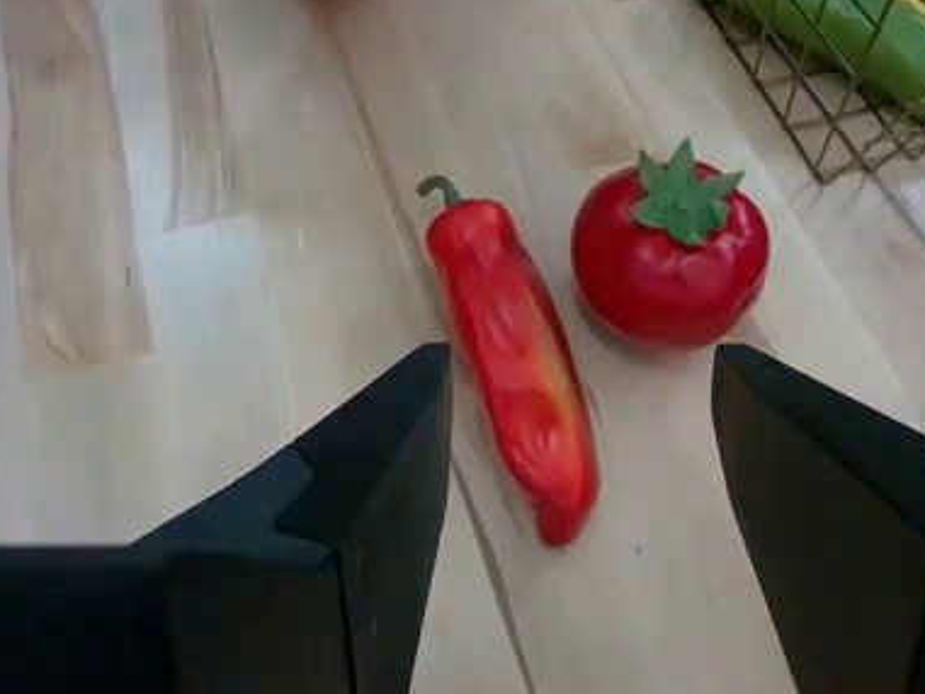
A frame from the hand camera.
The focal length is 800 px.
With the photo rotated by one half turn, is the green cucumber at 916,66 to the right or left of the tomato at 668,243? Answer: left
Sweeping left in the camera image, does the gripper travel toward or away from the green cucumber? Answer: away from
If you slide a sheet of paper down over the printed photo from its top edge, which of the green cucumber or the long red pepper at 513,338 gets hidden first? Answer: the green cucumber
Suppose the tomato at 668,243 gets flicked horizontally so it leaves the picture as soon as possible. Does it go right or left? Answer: right
